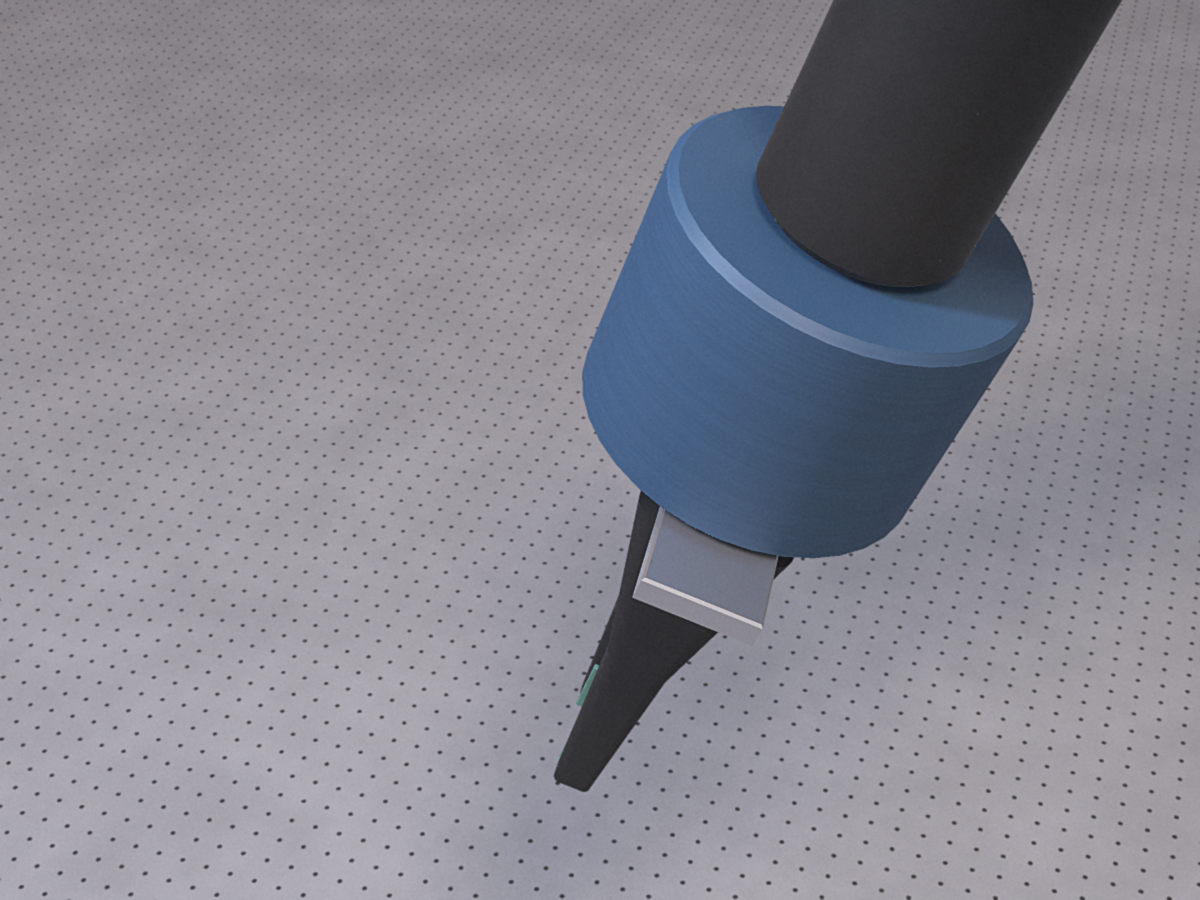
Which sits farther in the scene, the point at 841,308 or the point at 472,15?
the point at 472,15

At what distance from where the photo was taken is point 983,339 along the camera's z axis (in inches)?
11.37

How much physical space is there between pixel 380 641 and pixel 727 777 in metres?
0.218

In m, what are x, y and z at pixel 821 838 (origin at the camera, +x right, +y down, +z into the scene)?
(0.112, 0.196, 0.846)

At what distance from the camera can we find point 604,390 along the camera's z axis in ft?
1.037

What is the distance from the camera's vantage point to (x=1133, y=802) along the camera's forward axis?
86.4cm

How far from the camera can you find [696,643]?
1.133 ft

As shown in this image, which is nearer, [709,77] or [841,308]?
[841,308]

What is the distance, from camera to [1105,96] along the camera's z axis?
1.514 metres

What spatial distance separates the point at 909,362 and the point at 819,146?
39mm

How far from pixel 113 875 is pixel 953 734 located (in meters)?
0.441

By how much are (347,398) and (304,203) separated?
11.02 inches

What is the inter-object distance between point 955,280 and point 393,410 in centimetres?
86.3

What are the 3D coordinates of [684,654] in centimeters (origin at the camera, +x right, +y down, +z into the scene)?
(1.8, 4.3, 34.9)

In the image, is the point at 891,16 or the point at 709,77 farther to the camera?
the point at 709,77

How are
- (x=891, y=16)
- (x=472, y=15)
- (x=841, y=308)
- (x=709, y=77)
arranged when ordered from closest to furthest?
(x=891, y=16) → (x=841, y=308) → (x=709, y=77) → (x=472, y=15)

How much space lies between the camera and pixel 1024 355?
1187mm

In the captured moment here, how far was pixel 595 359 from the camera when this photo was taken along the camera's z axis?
1.056 feet

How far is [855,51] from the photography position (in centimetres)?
26.6

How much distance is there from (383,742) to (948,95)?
0.694 m

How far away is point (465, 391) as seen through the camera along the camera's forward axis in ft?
3.788

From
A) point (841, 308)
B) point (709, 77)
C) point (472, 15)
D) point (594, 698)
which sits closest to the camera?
point (841, 308)

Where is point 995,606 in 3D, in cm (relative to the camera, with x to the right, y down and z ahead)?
(23.2, 9.2, 98.1)
